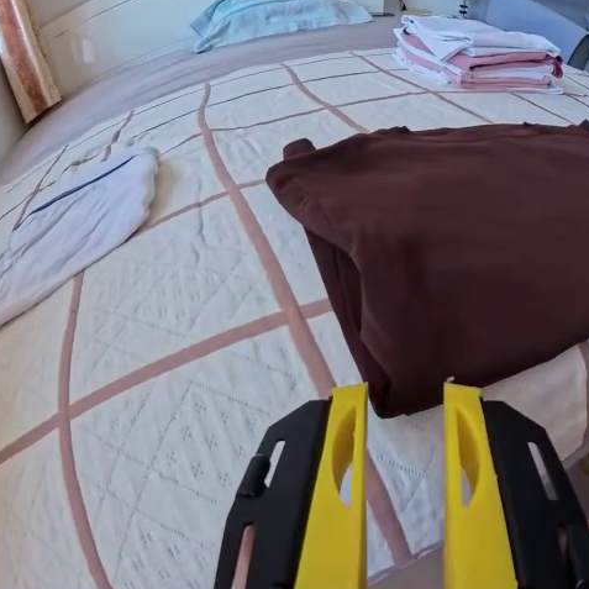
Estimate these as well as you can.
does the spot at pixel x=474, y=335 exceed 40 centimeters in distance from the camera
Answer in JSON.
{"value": false}

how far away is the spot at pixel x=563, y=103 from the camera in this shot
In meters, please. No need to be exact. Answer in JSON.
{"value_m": 0.59}

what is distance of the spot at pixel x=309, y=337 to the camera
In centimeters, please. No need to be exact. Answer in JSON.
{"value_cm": 25}

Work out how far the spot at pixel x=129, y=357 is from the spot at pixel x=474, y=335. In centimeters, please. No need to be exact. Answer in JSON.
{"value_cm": 27}

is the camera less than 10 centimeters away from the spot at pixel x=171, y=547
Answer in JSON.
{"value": false}

